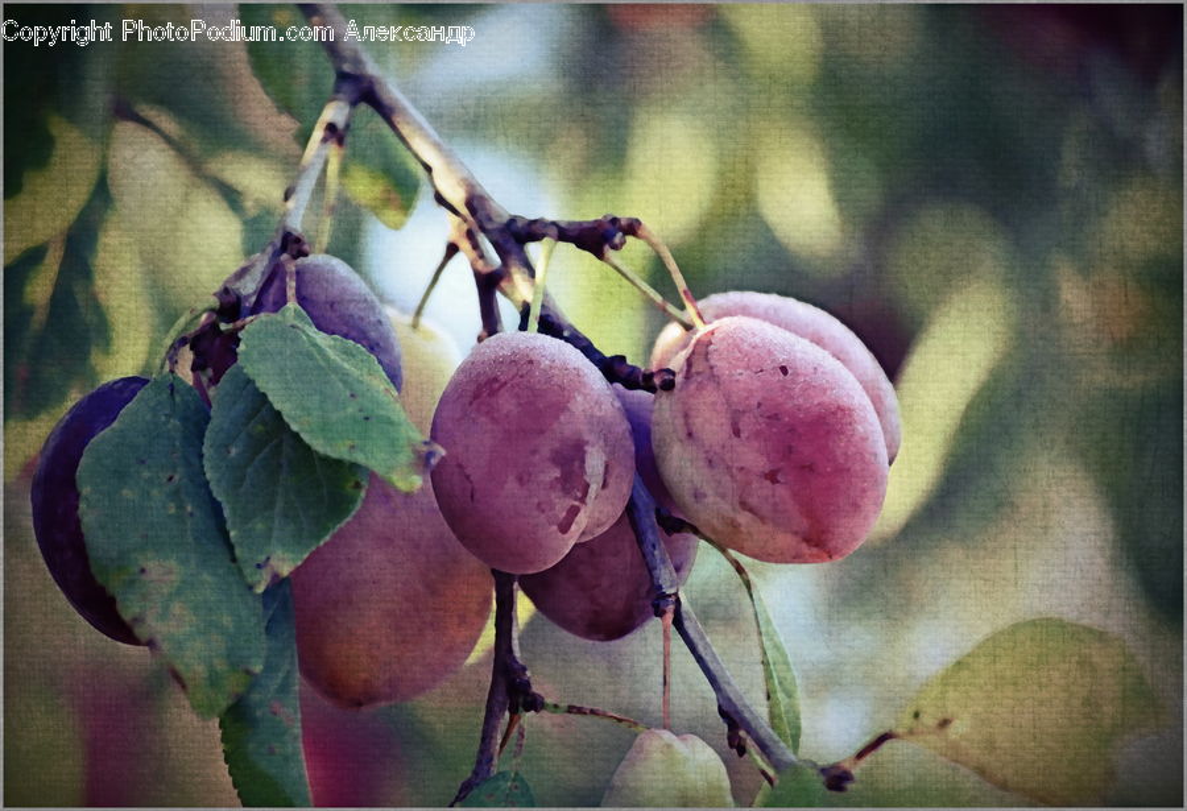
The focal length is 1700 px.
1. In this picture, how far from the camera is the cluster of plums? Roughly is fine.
267 millimetres.
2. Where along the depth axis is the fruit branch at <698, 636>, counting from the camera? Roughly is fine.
287 millimetres.
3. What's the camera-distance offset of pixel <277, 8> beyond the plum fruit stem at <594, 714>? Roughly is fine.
82 millimetres.
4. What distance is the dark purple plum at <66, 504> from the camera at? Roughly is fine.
280 millimetres.
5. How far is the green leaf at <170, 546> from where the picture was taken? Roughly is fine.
268 millimetres.
